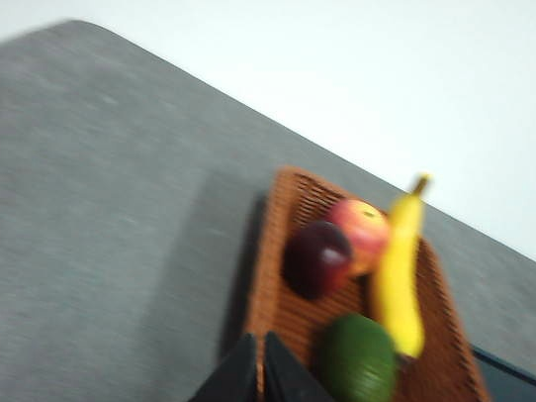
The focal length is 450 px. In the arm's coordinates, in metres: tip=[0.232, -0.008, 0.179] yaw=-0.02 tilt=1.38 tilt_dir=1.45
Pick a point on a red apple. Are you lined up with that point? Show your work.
Red apple: pixel (363, 229)
Going straight down, the gripper lands: below the picture
Error right in the picture ≈ 0.140 m
Error up in the picture ≈ 0.263 m
Picture right, in the arm's axes = (cos(yaw), sin(yaw)) = (cos(-0.02), sin(-0.02)) = (1.000, -0.020)
Picture up, in the arm's axes = (-sin(yaw), cos(yaw)) = (0.020, 1.000)
Move = error right × picture right + error up × picture up = 0.140 × (1.000, -0.020) + 0.263 × (0.020, 1.000) = (0.145, 0.260) m
Target = tip + move = (0.232, -0.008) + (0.145, 0.260) = (0.377, 0.252) m
Length of the move = √(0.145² + 0.260²) = 0.298 m
Lined up (within 0.02 m)? 0.298 ≥ 0.02, so no
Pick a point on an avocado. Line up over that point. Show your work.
Avocado: pixel (359, 361)
Going straight down, the gripper lands: below the picture
Error right in the picture ≈ 0.123 m
Error up in the picture ≈ 0.120 m
Picture right, in the arm's axes = (cos(yaw), sin(yaw)) = (cos(-0.02), sin(-0.02)) = (1.000, -0.020)
Picture up, in the arm's axes = (-sin(yaw), cos(yaw)) = (0.020, 1.000)
Move = error right × picture right + error up × picture up = 0.123 × (1.000, -0.020) + 0.120 × (0.020, 1.000) = (0.125, 0.118) m
Target = tip + move = (0.232, -0.008) + (0.125, 0.118) = (0.357, 0.110) m
Length of the move = √(0.125² + 0.118²) = 0.172 m
Lined up to begin with (within 0.02 m)? 0.172 ≥ 0.02, so no
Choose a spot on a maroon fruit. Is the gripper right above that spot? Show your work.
Maroon fruit: pixel (317, 257)
Going straight down, the gripper lands: below the picture
Error right in the picture ≈ 0.097 m
Error up in the picture ≈ 0.214 m
Picture right, in the arm's axes = (cos(yaw), sin(yaw)) = (cos(-0.02), sin(-0.02)) = (1.000, -0.020)
Picture up, in the arm's axes = (-sin(yaw), cos(yaw)) = (0.020, 1.000)
Move = error right × picture right + error up × picture up = 0.097 × (1.000, -0.020) + 0.214 × (0.020, 1.000) = (0.101, 0.212) m
Target = tip + move = (0.232, -0.008) + (0.101, 0.212) = (0.333, 0.204) m
Length of the move = √(0.101² + 0.212²) = 0.235 m
Lined up (within 0.02 m)? 0.235 ≥ 0.02, so no
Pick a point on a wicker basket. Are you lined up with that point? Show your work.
Wicker basket: pixel (452, 397)
Going straight down, the gripper lands: below the picture
Error right in the picture ≈ 0.216 m
Error up in the picture ≈ 0.133 m
Picture right, in the arm's axes = (cos(yaw), sin(yaw)) = (cos(-0.02), sin(-0.02)) = (1.000, -0.020)
Picture up, in the arm's axes = (-sin(yaw), cos(yaw)) = (0.020, 1.000)
Move = error right × picture right + error up × picture up = 0.216 × (1.000, -0.020) + 0.133 × (0.020, 1.000) = (0.219, 0.129) m
Target = tip + move = (0.232, -0.008) + (0.219, 0.129) = (0.451, 0.121) m
Length of the move = √(0.219² + 0.129²) = 0.254 m
Lined up (within 0.02 m)? 0.254 ≥ 0.02, so no
